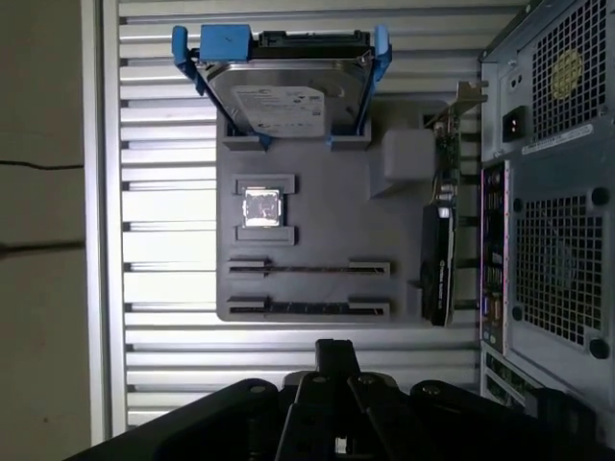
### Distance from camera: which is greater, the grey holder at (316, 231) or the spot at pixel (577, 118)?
the grey holder at (316, 231)

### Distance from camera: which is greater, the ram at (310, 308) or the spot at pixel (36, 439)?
the spot at pixel (36, 439)

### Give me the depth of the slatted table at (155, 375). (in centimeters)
36.8 cm

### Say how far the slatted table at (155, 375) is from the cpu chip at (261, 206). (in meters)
0.196 m

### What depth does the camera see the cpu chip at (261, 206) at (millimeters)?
342 mm

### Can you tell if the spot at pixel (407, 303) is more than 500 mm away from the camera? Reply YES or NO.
NO

